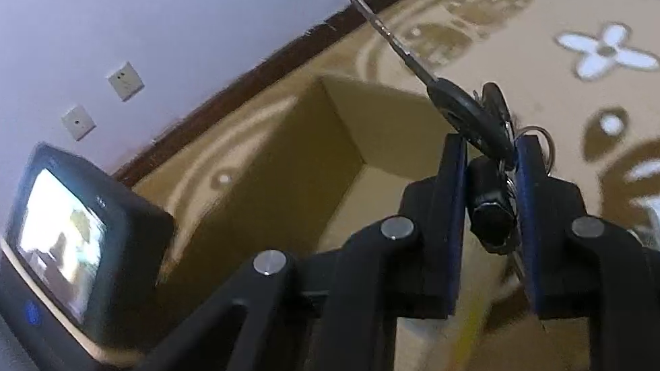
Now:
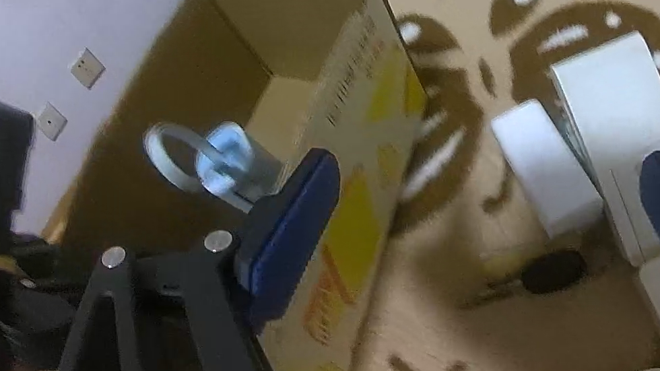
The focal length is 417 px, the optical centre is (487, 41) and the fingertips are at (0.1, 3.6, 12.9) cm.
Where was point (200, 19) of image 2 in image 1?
[312, 110]
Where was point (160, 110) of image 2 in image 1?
[262, 193]
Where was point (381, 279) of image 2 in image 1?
[472, 366]
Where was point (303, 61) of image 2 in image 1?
[398, 158]
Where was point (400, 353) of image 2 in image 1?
out of view
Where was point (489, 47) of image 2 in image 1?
[580, 170]
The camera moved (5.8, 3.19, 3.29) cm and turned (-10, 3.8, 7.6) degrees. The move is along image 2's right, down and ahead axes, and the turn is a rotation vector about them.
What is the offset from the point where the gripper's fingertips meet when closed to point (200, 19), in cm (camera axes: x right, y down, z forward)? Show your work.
Match in image 1: (312, 110)
Lens distortion: too large to triangulate
Estimated depth: about 22.4 cm
Right of the camera: about -18.7 cm
Down from the camera: about -1.4 cm
From the fingertips = (right, down, depth) - fingertips = (-18.7, -1.4, 22.4) - (0.1, 3.6, 12.9) = (-18.8, -5.0, 9.5) cm
Would the fingertips close on that exact spot? no
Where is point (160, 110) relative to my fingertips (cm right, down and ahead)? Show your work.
Match in image 1: (262, 193)
Lens distortion: too large to triangulate
Estimated depth: about 19.3 cm
Right of the camera: about -20.0 cm
Down from the camera: about 4.2 cm
From the fingertips = (right, down, depth) - fingertips = (-20.0, 4.2, 19.3) - (0.1, 3.6, 12.9) = (-20.1, 0.6, 6.4) cm
Would the fingertips close on that exact spot? no
